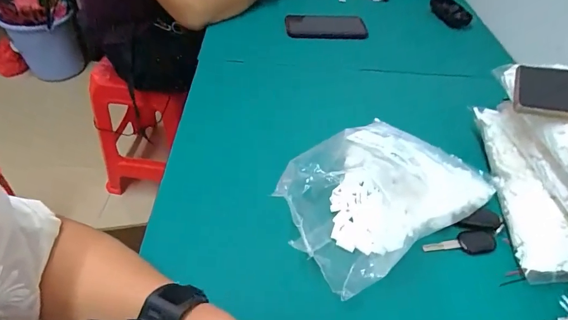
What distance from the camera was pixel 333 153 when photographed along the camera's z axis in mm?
387

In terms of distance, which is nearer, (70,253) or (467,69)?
(70,253)

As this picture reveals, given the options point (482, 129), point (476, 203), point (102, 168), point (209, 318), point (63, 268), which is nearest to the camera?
point (209, 318)

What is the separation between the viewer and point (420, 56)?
0.927m

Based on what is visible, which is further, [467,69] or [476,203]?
[467,69]

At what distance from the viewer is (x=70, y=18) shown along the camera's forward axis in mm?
1539

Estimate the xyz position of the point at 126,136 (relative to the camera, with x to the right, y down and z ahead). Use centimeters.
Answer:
(-51.0, -7.7, 118.2)

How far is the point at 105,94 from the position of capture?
1098 mm

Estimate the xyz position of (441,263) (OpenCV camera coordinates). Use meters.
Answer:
(0.173, 0.114, 0.403)

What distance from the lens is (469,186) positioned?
0.441 m

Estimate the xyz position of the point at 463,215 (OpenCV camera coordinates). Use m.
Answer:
(0.206, 0.063, 0.419)

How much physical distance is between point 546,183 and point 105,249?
1.492 ft

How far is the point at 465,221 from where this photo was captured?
0.418 metres

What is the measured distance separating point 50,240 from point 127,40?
89.9cm

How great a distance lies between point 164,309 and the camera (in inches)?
10.30

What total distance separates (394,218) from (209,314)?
241mm

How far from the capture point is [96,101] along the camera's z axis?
1.137 m

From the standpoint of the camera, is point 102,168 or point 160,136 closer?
point 160,136

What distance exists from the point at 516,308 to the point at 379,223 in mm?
155

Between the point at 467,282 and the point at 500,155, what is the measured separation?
17.2 centimetres

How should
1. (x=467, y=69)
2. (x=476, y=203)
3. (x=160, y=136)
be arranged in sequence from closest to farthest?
1. (x=476, y=203)
2. (x=467, y=69)
3. (x=160, y=136)

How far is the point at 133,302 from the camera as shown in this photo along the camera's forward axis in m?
0.295

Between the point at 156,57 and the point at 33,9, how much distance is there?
705 mm
